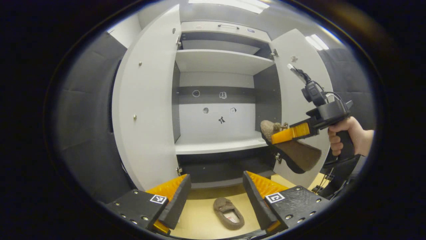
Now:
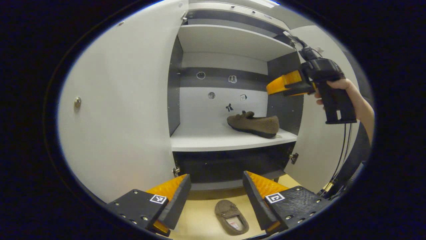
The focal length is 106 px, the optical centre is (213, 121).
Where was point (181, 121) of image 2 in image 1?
[181, 133]
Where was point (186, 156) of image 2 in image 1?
[187, 162]
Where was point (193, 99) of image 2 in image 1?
[191, 114]
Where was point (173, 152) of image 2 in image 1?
[177, 155]
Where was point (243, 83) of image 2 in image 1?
[232, 98]
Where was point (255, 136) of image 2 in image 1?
[245, 141]
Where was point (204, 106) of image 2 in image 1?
[200, 119]
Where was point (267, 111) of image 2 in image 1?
[255, 120]
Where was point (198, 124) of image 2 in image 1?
[196, 134]
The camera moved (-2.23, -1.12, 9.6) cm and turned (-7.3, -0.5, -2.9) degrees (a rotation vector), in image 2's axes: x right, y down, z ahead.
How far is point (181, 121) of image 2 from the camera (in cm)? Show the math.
Match in image 1: (181, 133)
Lens distortion: small
Corrected for the turn = (181, 133) rotated by (7.3, 0.5, 2.9) degrees = (182, 118)
Parallax in y = 118 − 121 = -3 px, too small to triangulate
Estimated depth ≈ 47.7 cm
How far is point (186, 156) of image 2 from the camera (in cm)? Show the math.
Match in image 1: (187, 162)
Lens distortion: too large to triangulate
Estimated depth ≈ 52.1 cm
